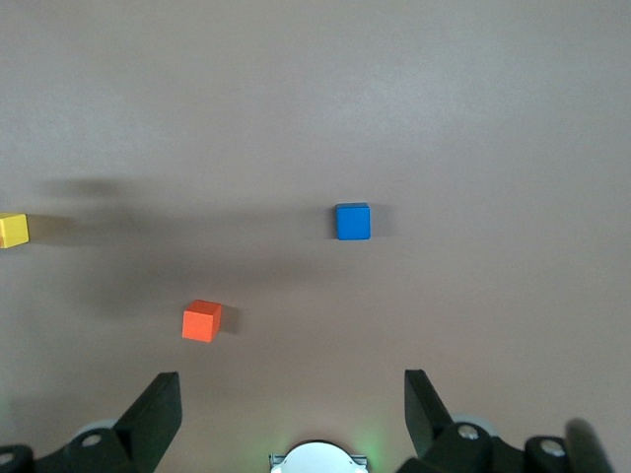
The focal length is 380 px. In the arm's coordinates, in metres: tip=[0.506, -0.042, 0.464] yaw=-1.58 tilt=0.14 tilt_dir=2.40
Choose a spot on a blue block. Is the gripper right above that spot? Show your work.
Blue block: at (353, 216)
Where the gripper would land: (335, 211)
Error right in the image ≈ 0.029 m
Error up in the image ≈ 0.000 m
Image right, in the arm's axes = (cos(yaw), sin(yaw)) = (cos(-1.58), sin(-1.58)) = (-0.009, -1.000)
Image up, in the arm's axes = (-sin(yaw), cos(yaw)) = (1.000, -0.009)
Move = error right * image right + error up * image up = 0.029 * (-0.009, -1.000) + 0.000 * (1.000, -0.009) = (0.000, -0.029) m
Target = tip + move = (0.506, -0.042) + (0.000, -0.029) = (0.506, -0.071) m
Distance to move = sqrt(0.000^2 + (-0.029)^2) = 0.029 m
Lined up (within 0.02 m)? 0.029 >= 0.02, so no
